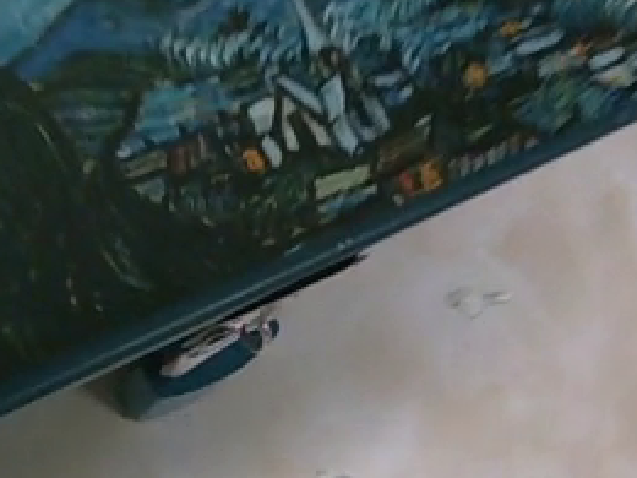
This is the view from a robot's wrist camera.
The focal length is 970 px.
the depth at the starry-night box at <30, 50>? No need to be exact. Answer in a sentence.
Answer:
The depth of the starry-night box at <30, 50> is 11 cm.
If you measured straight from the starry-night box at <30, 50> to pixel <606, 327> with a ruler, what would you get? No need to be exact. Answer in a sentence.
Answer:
As the crow flies, the starry-night box at <30, 50> to pixel <606, 327> is 16 cm.
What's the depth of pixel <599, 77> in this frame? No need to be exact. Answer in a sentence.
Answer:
The range from the camera to pixel <599, 77> is 14 cm.
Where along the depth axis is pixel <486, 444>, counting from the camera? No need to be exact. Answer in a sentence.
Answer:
Seen from the camera, pixel <486, 444> lies at a depth of 20 cm.
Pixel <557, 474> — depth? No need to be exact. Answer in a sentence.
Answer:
The depth of pixel <557, 474> is 21 cm.
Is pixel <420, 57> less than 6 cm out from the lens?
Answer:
no
